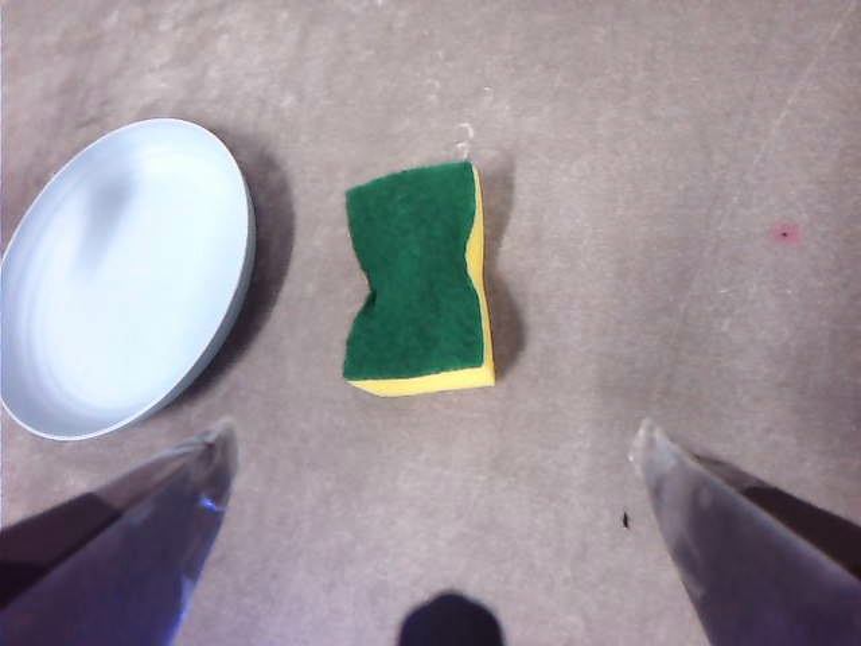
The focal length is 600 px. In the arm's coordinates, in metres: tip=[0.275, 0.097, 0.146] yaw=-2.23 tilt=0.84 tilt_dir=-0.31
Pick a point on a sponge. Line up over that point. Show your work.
Sponge: pixel (420, 335)
Going straight down, the gripper lands at: (552, 508)
Error right in the picture ≈ -0.047 m
Error up in the picture ≈ 0.069 m
Picture right, in the arm's axes = (cos(yaw), sin(yaw)) = (cos(-2.23), sin(-2.23)) = (-0.612, -0.790)
Picture up, in the arm's axes = (-sin(yaw), cos(yaw)) = (0.790, -0.612)
Move = error right × picture right + error up × picture up = -0.047 × (-0.612, -0.790) + 0.069 × (0.790, -0.612) = (0.083, -0.005) m
Goal = tip + move = (0.275, 0.097) + (0.083, -0.005) = (0.358, 0.092) m
Distance to move = √(0.083² + (-0.005)²) = 0.083 m
Lined up before the move (within 0.02 m)? 0.083 ≥ 0.02, so no
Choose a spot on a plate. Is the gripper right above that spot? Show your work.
Plate: pixel (129, 256)
Going straight down, the gripper lands at: (552, 508)
Error right in the picture ≈ -0.254 m
Error up in the picture ≈ 0.156 m
Picture right, in the arm's axes = (cos(yaw), sin(yaw)) = (cos(-2.23), sin(-2.23)) = (-0.612, -0.790)
Picture up, in the arm's axes = (-sin(yaw), cos(yaw)) = (0.790, -0.612)
Move = error right × picture right + error up × picture up = -0.254 × (-0.612, -0.790) + 0.156 × (0.790, -0.612) = (0.279, 0.105) m
Goal = tip + move = (0.275, 0.097) + (0.279, 0.105) = (0.554, 0.202) m
Distance to move = √(0.279² + 0.105²) = 0.298 m
Lined up (within 0.02 m)? 0.298 ≥ 0.02, so no
